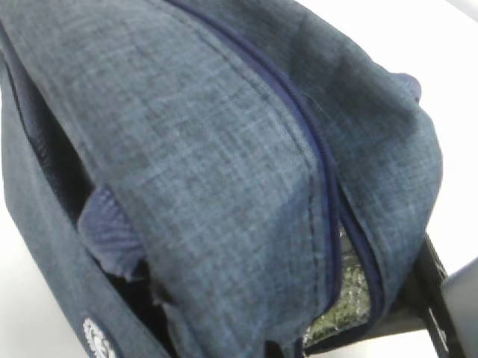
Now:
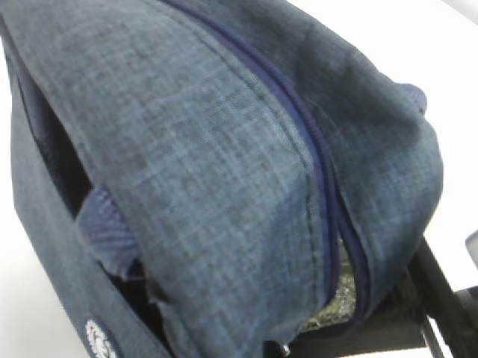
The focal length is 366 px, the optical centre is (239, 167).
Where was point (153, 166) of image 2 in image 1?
[156, 166]
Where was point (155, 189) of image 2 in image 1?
[159, 189]
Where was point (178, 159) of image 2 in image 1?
[182, 159]
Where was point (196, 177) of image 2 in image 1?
[201, 177]
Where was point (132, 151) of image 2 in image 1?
[135, 150]
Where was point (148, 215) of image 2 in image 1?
[152, 216]
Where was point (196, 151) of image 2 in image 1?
[200, 151]
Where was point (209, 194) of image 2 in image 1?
[213, 194]
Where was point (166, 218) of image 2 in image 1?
[170, 218]
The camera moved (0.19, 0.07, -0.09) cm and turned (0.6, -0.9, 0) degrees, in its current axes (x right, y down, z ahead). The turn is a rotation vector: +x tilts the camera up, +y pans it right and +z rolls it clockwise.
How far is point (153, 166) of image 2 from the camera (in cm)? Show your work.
Same point in image 1: (156, 166)
Lens distortion: small
Without the rotation = (156, 166) rotated by (-0.6, 0.9, 0) degrees = (162, 170)
Shift in x = 162 - 153 = 9 px, too small to triangulate
Depth by eye ≈ 6.8 cm
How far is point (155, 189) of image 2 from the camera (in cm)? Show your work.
Same point in image 1: (159, 189)
Lens distortion: small
Without the rotation = (159, 189) rotated by (-0.6, 0.9, 0) degrees = (165, 193)
Shift in x = 165 - 155 = 10 px
Pixels from centre = 165 - 239 = -74 px
Depth = (focal length * move right - pixels from centre * move ahead) / shift = (366 * 0.19 - (-74) * (-0.09)) / 10 = (69.54 - 6.66) / 10 = 62.88 / 10 = 6.3 cm
